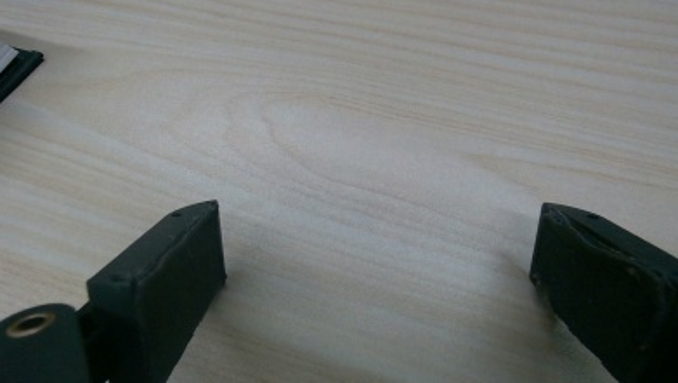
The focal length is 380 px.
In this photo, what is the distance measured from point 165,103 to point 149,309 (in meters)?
0.094

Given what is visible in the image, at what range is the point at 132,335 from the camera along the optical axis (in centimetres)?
5.7

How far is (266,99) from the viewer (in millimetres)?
132

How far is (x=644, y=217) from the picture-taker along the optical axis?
0.109 m

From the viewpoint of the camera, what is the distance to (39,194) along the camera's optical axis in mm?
115

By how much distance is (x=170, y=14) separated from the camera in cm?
15.6

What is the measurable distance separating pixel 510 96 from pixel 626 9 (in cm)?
7.6

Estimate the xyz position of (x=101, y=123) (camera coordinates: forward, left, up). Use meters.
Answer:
(0.128, 0.080, 0.023)

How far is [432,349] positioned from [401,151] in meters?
0.059

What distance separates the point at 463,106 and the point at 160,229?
4.06 inches

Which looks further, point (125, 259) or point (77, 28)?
point (77, 28)

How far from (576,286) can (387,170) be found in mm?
60

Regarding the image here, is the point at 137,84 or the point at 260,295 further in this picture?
the point at 137,84

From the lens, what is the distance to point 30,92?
135 mm

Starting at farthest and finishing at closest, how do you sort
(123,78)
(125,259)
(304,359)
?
(123,78)
(304,359)
(125,259)

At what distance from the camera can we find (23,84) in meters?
0.138

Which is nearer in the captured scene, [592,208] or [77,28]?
[592,208]

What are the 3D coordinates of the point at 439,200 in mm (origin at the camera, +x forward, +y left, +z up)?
(112, -30, -3)

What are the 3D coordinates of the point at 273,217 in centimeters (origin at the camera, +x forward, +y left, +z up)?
(11.0, 1.9, -0.8)

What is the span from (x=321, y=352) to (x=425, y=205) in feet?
0.165

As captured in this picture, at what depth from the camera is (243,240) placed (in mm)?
107

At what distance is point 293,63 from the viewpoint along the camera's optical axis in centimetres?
14.1

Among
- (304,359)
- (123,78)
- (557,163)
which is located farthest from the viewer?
(123,78)
